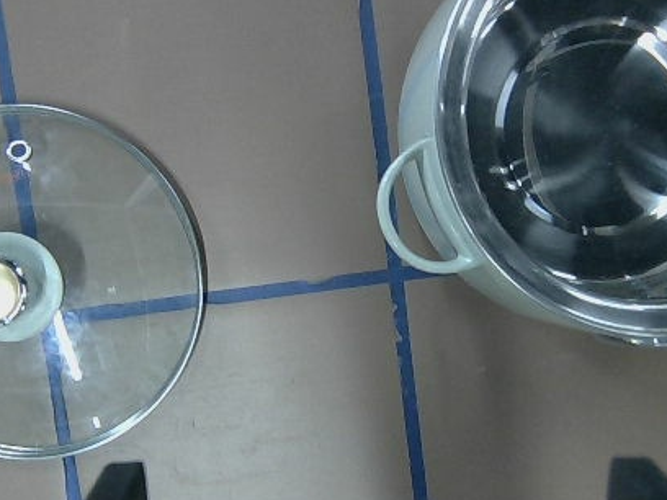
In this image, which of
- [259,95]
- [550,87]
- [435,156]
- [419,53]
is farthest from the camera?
[259,95]

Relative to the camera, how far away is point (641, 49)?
47.6cm

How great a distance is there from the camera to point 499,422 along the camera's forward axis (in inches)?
20.67

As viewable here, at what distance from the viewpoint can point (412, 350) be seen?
1.710 ft

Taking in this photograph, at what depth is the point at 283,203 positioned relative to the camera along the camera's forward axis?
1.687 ft

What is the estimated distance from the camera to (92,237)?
510 millimetres

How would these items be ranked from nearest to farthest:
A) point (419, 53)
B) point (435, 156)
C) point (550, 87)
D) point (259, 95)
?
point (435, 156), point (419, 53), point (550, 87), point (259, 95)

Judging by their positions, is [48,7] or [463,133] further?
[48,7]

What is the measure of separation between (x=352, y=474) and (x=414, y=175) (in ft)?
0.718

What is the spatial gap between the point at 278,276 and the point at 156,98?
142 millimetres

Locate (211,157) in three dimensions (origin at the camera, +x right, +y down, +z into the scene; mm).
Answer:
(-81, -61, 511)

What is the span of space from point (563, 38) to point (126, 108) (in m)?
0.279

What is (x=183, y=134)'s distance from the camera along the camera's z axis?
20.08 inches

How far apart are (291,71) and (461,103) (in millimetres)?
158

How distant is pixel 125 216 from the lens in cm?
51.0

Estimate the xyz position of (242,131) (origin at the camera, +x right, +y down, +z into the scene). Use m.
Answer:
(-0.060, -0.078, 0.511)

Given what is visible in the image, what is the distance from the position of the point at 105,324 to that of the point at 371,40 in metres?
0.259

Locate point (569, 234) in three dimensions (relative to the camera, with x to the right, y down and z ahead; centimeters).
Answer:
(14.5, -0.9, 47.4)

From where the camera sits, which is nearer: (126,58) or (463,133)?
(463,133)

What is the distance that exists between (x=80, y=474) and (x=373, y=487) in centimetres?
20.3

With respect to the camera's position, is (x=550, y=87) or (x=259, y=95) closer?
(x=550, y=87)

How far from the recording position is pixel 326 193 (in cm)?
51.5

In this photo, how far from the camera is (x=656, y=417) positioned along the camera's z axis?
0.529 meters
